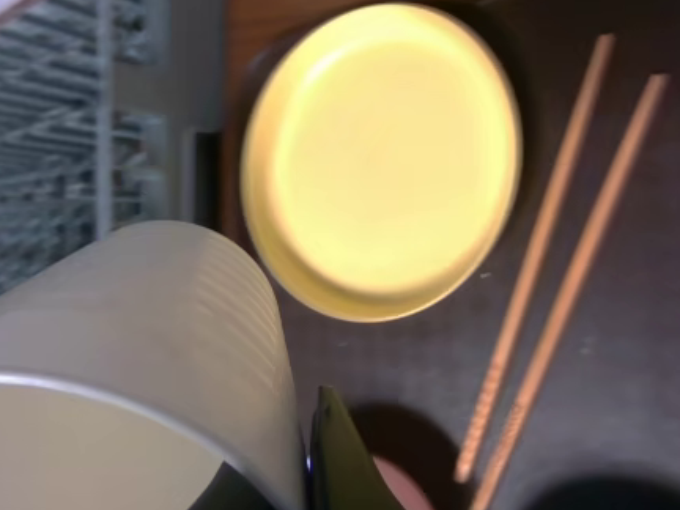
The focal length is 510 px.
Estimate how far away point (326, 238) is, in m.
0.341
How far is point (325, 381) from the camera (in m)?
0.346
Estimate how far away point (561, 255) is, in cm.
25.1
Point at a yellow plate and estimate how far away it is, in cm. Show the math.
Pixel: (383, 136)
Edges: (380, 5), (380, 320)
Apparent span = 320 - 5 = 315 px
Real span ≈ 18.5 cm
Depth = focal length · real span / apparent span = 510 · 18.5 / 315 = 30.0 cm
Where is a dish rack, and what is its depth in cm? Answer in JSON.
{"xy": [36, 129], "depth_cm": 57.2}
